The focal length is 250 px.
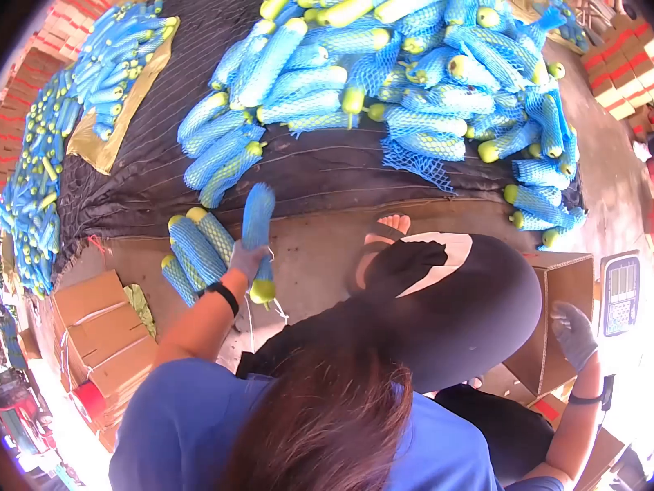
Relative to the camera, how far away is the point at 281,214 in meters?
0.700

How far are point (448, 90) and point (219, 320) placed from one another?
2.356ft

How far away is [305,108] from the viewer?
61.4 cm

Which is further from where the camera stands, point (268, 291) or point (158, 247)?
point (158, 247)

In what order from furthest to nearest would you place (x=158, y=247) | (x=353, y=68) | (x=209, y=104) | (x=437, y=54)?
(x=158, y=247), (x=209, y=104), (x=353, y=68), (x=437, y=54)

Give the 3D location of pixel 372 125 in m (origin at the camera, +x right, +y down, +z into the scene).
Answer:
(0.130, -0.354, 0.675)

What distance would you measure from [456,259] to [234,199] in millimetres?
659

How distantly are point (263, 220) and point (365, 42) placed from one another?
54.0 centimetres

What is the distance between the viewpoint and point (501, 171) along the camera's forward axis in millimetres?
648

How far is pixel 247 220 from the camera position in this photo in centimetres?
58.9

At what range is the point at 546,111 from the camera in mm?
462

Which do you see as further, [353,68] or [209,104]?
[209,104]

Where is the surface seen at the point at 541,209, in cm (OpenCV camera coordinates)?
(65.0, -11.5, 55.2)

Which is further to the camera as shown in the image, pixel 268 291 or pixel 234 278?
pixel 268 291

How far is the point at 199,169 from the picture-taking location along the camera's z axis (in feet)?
2.080

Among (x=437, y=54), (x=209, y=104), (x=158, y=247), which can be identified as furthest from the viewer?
(x=158, y=247)

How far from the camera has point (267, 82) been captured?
0.535 meters

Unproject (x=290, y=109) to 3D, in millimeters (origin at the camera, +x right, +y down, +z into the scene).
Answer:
(-103, -372, 613)

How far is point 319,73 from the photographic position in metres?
0.535

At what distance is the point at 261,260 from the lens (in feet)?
1.804

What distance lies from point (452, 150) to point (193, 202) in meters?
0.796

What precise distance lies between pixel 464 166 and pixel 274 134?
585mm

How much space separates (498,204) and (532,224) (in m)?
0.133
